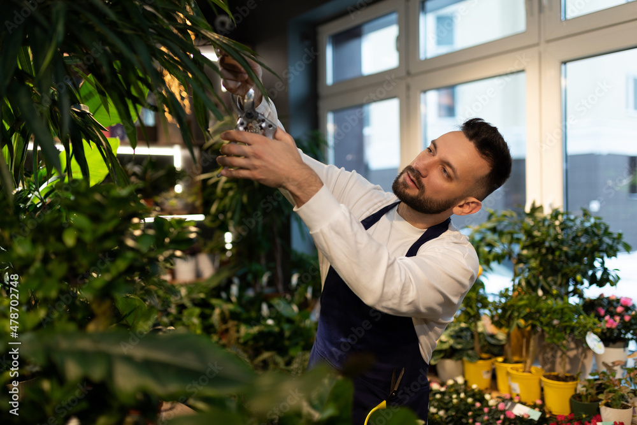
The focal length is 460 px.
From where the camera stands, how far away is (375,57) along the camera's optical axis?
356 cm

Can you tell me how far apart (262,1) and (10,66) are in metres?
3.89

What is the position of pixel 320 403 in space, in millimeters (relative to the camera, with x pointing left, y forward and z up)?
(-2, 497, -204)

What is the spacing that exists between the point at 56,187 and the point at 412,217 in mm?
1037

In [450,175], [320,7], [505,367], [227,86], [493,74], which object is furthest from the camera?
[320,7]

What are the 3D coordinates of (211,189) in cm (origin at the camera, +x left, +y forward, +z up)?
(89, 387, 19)

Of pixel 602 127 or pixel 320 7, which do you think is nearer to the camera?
pixel 602 127

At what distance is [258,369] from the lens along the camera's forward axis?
2811 mm

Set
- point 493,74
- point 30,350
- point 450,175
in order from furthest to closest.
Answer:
point 493,74
point 450,175
point 30,350

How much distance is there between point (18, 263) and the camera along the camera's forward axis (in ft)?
1.58

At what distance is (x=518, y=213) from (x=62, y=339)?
7.45ft

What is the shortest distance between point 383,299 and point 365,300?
4cm

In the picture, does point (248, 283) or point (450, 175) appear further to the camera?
point (248, 283)

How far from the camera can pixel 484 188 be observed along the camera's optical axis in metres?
1.35

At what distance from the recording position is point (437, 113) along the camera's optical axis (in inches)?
124

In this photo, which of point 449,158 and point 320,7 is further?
point 320,7

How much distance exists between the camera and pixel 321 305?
1443 millimetres

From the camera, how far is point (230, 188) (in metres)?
3.56

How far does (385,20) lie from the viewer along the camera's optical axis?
11.4 ft

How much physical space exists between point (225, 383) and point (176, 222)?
0.91ft

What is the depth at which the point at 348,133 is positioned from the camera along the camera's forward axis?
3.84m

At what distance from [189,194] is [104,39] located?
346 centimetres

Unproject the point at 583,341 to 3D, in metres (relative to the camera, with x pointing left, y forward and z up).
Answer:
(-1.18, 2.07, -0.57)
